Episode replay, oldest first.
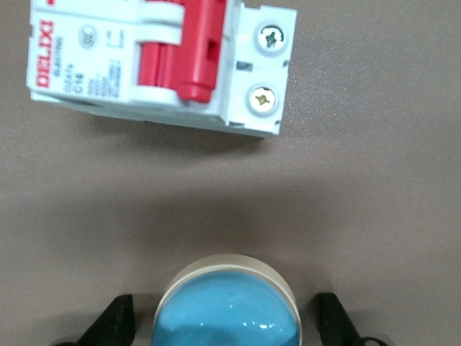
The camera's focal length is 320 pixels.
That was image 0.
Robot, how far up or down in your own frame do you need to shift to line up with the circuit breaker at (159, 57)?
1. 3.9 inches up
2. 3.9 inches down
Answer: 1
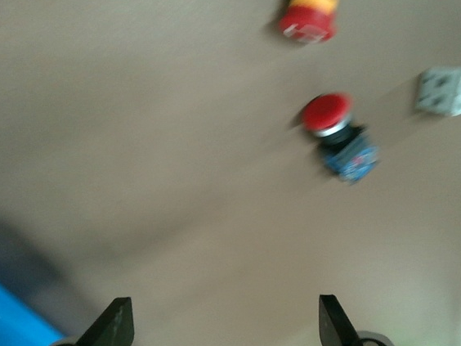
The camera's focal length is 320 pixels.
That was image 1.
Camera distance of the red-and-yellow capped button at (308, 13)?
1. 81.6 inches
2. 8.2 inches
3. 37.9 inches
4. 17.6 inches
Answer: 2
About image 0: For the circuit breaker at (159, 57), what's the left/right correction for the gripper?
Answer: 0.4 inches left
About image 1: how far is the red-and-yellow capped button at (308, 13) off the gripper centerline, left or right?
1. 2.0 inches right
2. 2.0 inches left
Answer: 1
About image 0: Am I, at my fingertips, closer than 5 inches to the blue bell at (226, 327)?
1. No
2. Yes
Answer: 2
